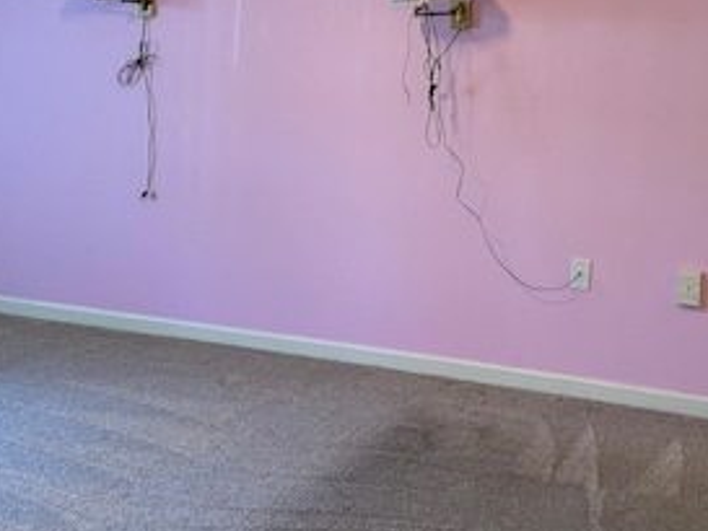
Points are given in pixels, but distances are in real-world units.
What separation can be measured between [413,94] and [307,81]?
45 cm

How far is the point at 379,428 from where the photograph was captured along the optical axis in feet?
11.1

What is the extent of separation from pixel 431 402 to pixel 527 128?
102cm

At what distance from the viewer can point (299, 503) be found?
282 cm

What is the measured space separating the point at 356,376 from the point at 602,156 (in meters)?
1.22

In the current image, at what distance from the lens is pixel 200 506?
282 cm

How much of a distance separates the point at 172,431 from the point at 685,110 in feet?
6.47

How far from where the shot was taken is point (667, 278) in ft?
11.5

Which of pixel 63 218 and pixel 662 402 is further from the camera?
pixel 63 218

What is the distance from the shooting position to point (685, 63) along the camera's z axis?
3.35 m

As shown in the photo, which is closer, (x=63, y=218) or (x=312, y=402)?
(x=312, y=402)

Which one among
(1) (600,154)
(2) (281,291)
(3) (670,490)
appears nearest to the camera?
(3) (670,490)

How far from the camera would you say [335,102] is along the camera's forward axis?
394 cm

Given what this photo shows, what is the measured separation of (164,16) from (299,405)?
172 cm

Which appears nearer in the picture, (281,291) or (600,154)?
(600,154)

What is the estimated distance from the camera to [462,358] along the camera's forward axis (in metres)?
3.89

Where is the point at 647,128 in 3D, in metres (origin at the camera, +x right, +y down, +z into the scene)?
(1.01, -0.47, 3.45)

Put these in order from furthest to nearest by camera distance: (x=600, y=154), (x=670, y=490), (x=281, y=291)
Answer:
(x=281, y=291) → (x=600, y=154) → (x=670, y=490)

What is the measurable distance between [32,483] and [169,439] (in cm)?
45

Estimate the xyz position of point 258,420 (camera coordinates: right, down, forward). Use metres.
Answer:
(-0.30, 0.49, 3.43)

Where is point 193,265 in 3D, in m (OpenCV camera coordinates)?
(-0.65, -0.01, 4.32)

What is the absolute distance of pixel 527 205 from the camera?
368cm

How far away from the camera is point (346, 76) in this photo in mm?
3902
